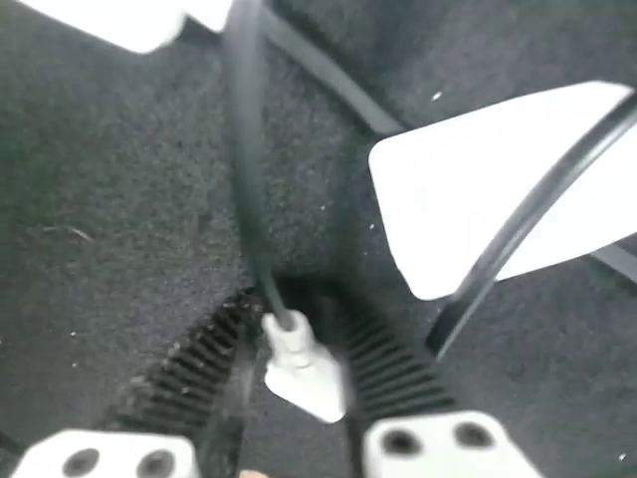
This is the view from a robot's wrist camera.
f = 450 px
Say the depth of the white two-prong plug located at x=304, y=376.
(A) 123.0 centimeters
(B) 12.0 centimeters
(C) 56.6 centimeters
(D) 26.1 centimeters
(B)

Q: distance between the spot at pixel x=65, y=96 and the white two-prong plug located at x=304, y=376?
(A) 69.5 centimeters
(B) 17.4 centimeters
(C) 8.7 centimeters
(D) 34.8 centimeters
(C)

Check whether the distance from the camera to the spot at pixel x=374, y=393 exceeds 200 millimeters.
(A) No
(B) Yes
(A)

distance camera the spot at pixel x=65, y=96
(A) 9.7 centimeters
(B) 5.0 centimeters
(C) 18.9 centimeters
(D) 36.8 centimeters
(A)

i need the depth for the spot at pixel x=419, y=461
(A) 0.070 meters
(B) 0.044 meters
(A)

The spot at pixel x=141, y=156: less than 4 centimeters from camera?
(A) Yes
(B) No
(B)

